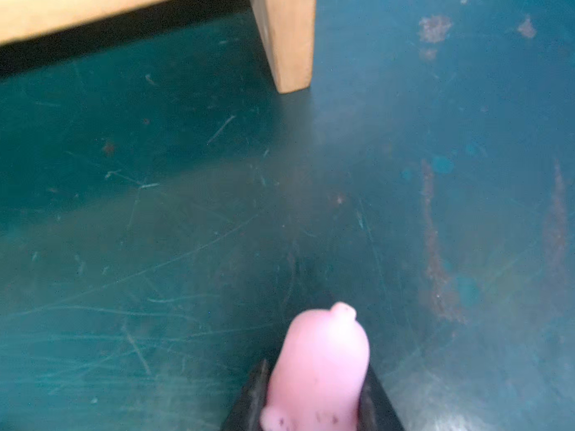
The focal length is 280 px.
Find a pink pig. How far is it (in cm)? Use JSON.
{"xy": [309, 415], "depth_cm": 7.2}
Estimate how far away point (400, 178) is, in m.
0.111
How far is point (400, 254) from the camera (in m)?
0.106
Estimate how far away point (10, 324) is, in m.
0.101
